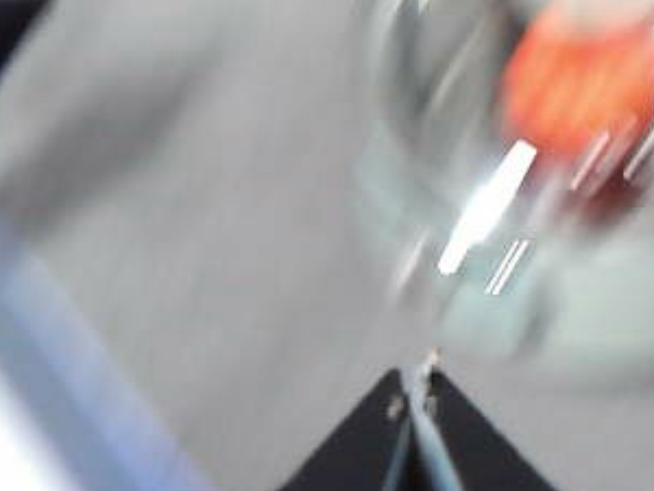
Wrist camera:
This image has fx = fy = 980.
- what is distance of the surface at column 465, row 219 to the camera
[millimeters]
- Its depth is about 405 millimeters.
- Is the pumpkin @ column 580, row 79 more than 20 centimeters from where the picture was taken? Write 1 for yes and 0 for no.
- 1
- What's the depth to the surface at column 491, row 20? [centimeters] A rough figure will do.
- Roughly 55 centimeters from the viewpoint.
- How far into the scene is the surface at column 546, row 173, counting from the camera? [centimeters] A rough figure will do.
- 51 centimeters.
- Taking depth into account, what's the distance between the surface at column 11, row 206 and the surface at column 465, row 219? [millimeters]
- Approximately 347 millimeters.
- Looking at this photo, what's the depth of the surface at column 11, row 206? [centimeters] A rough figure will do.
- It's about 64 centimeters away.
